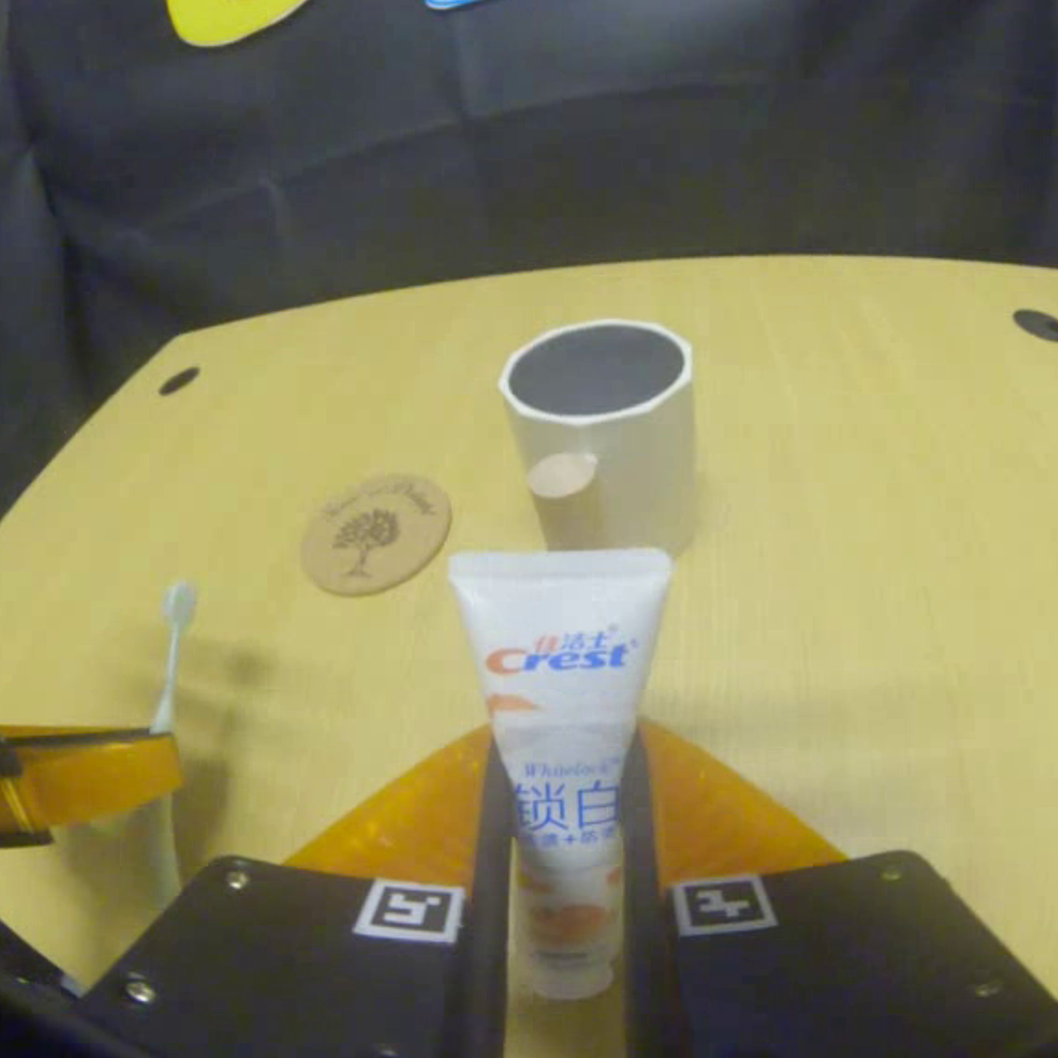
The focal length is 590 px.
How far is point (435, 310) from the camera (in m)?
0.54
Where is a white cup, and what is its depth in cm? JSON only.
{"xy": [599, 378], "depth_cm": 26.6}
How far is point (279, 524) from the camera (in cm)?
33.3
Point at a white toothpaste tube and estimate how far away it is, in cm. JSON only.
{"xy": [557, 603], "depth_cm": 11.6}
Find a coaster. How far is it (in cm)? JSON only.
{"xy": [378, 529], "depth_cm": 31.1}
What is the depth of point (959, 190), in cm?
43.7
